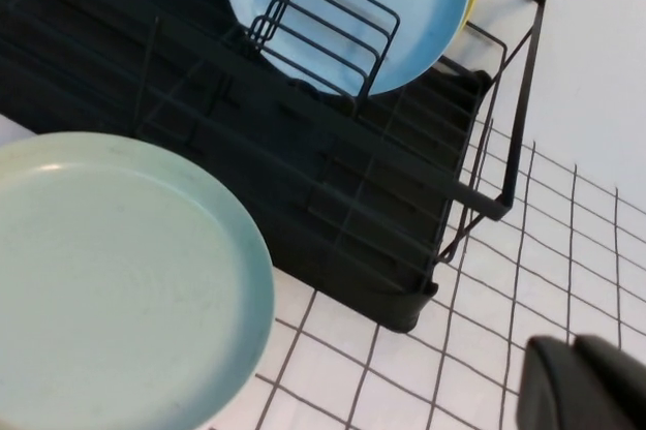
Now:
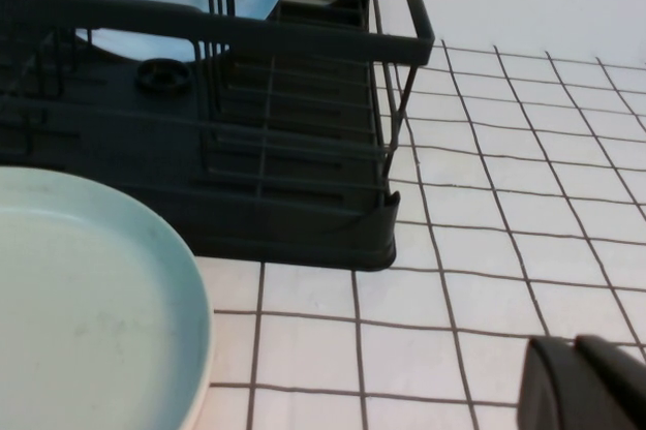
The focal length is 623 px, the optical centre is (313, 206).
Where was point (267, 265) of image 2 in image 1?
[318, 293]
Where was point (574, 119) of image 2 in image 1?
[608, 263]
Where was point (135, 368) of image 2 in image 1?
[206, 341]
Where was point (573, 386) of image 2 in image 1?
on the gripper
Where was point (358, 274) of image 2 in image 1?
[381, 329]
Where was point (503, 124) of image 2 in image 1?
[549, 244]
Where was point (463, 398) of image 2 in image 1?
out of view
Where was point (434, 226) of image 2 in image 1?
[454, 313]
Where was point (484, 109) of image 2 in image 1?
[539, 223]
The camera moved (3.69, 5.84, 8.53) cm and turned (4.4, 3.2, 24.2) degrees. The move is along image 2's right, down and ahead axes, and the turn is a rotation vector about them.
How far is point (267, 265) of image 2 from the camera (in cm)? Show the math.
In image 1: (318, 293)
Lens distortion: small
Without the rotation = (318, 293) rotated by (-4.4, -3.2, -24.2) degrees = (330, 338)
Disparity in y = 338 - 265 = 73 px
Pixels from centre = 338 - 206 = 132 px
Depth = (focal length · move down - pixels from centre · move ahead) / disparity = (623 · 5.84 - 132 · 8.53) / 73 = (3638.32 - 1125.96) / 73 = 2512.36 / 73 = 34.4 cm
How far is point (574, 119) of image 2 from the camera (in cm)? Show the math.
In image 1: (608, 263)
Lens distortion: small
Without the rotation = (608, 263) rotated by (-4.4, -3.2, -24.2) degrees = (575, 192)
Disparity in y = 192 - 119 = 73 px
Pixels from centre = 192 - 206 = -14 px
Depth = (focal length · move down - pixels from centre · move ahead) / disparity = (623 · 5.84 - (-14) · 8.53) / 73 = (3638.32 - (-119.42)) / 73 = 3757.74 / 73 = 51.5 cm
